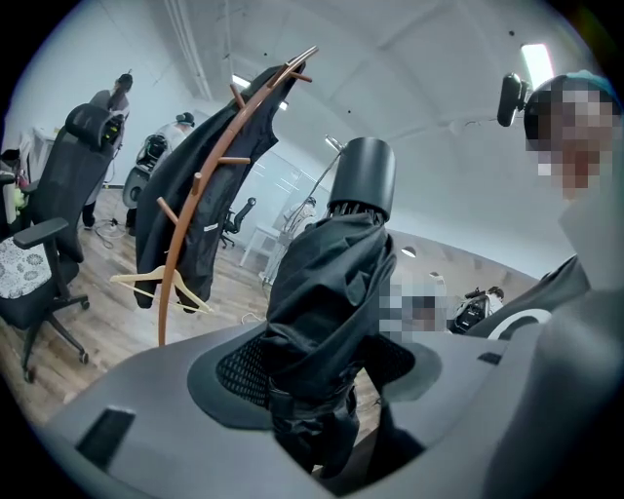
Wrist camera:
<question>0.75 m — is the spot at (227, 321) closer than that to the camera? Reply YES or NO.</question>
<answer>NO</answer>
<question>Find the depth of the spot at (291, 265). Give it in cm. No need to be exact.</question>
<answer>9 cm</answer>
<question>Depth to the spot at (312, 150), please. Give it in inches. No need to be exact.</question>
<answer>144 in</answer>
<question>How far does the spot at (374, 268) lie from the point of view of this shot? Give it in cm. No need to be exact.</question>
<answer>9 cm</answer>
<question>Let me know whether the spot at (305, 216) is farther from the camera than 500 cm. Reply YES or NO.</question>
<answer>NO</answer>
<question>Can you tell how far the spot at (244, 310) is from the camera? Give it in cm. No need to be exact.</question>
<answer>152 cm</answer>
